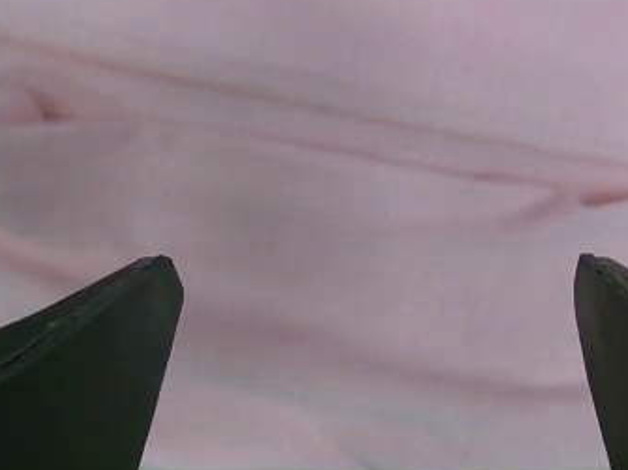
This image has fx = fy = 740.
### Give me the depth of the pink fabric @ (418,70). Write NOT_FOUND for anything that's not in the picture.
21.5 centimeters.

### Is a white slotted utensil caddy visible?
No.

